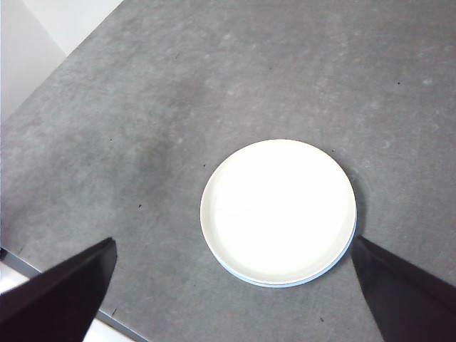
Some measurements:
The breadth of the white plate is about 20.6 centimetres.
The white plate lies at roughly 44.2 centimetres from the camera.
